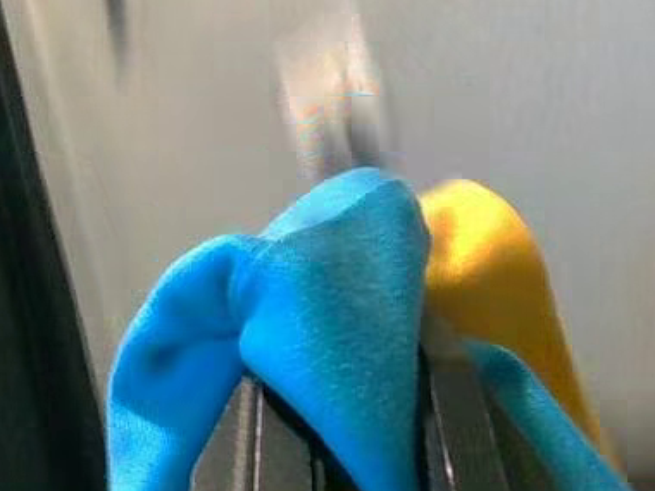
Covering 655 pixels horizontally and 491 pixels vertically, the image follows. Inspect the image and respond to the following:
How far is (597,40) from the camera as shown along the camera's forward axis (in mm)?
392

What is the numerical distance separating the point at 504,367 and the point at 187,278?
42mm

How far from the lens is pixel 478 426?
78 mm

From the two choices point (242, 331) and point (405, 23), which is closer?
point (242, 331)

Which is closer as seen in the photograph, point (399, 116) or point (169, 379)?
point (169, 379)

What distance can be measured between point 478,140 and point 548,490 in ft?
1.277

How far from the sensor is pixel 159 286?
0.303 ft

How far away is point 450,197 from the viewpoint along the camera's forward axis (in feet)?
0.420

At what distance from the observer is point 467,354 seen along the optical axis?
0.089m

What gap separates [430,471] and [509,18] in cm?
39.7

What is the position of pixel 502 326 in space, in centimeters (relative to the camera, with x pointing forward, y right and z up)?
(11.0, 2.7, -1.2)

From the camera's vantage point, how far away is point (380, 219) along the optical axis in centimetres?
8.9

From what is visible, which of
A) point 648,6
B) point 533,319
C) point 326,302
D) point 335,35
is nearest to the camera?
point 326,302

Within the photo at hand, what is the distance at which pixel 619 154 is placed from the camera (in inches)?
15.31

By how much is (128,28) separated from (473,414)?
0.692m

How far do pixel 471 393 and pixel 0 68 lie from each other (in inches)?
35.46

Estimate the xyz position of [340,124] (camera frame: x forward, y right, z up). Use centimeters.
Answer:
(51.7, 0.9, 9.0)

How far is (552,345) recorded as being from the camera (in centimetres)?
11.6

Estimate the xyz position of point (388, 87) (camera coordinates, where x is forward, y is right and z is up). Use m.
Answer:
(0.487, 0.042, 0.110)

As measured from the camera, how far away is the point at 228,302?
86 mm

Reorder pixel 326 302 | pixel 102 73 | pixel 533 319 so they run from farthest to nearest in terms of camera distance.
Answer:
pixel 102 73, pixel 533 319, pixel 326 302

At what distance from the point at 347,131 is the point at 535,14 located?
15.4 centimetres

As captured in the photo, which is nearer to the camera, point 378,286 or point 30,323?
point 378,286
